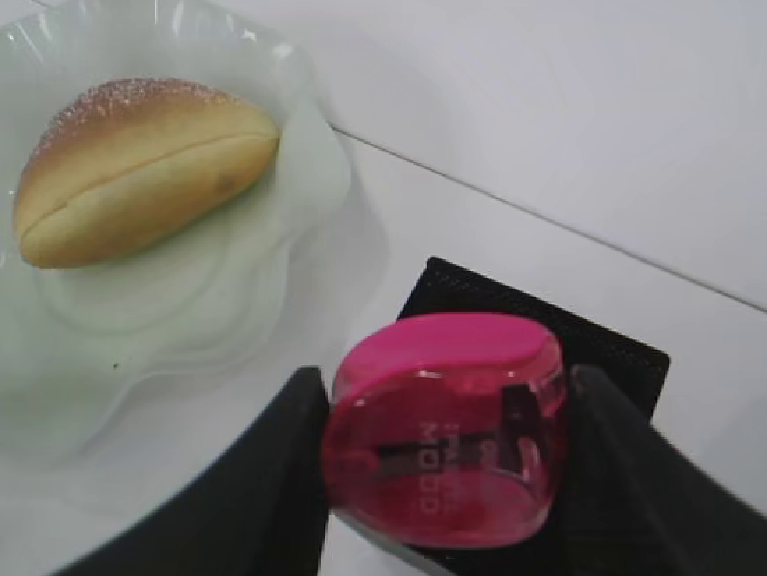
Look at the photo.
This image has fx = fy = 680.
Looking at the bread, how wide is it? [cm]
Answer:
6.9 cm
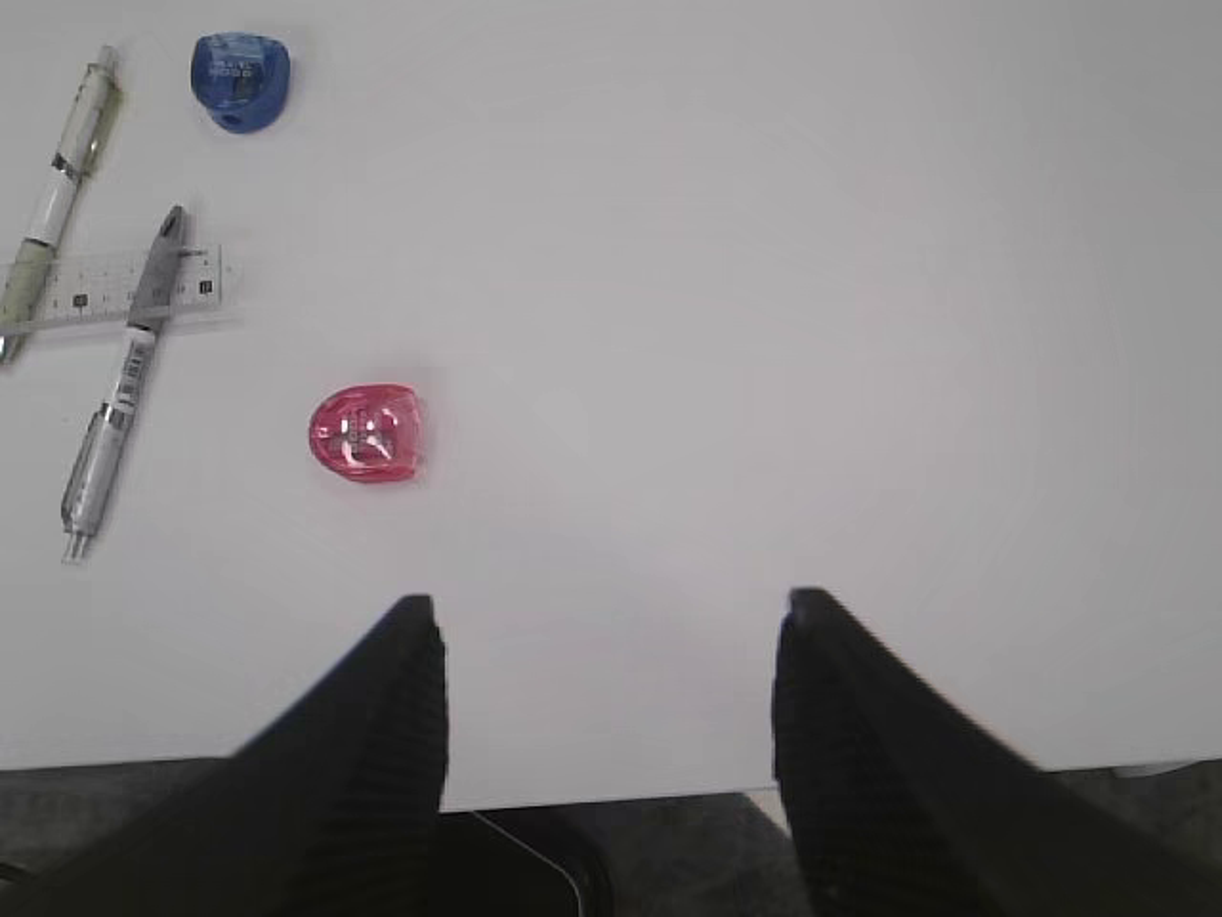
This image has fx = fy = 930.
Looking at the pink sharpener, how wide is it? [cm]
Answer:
4.2 cm
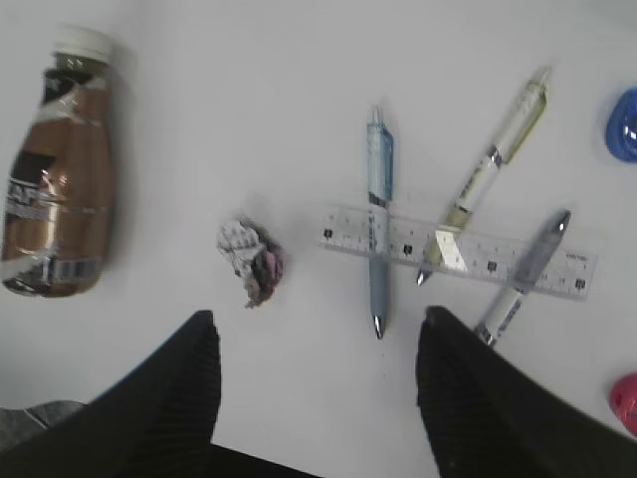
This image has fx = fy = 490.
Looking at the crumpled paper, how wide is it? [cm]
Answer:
3.4 cm
